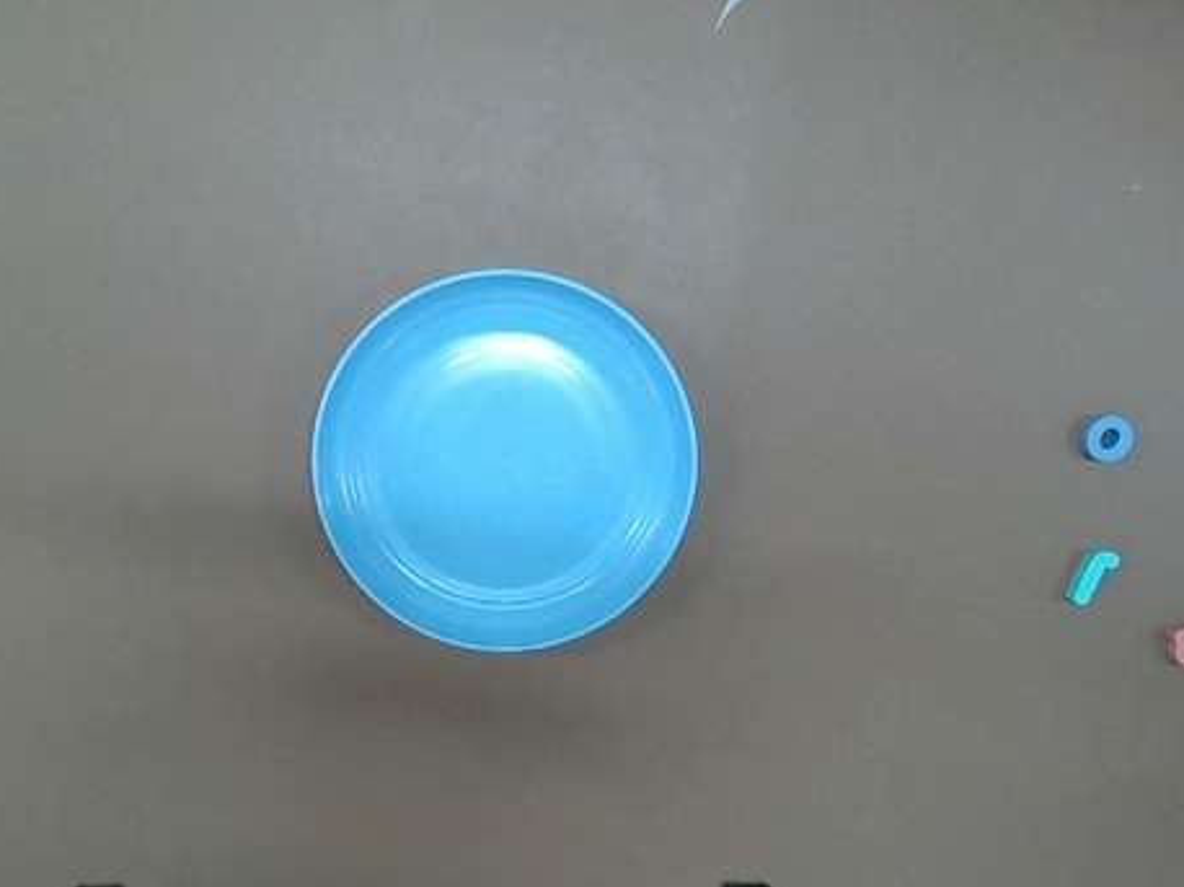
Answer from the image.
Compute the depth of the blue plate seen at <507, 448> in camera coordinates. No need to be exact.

It's 0.53 m away.

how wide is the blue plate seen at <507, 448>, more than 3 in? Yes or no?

Yes

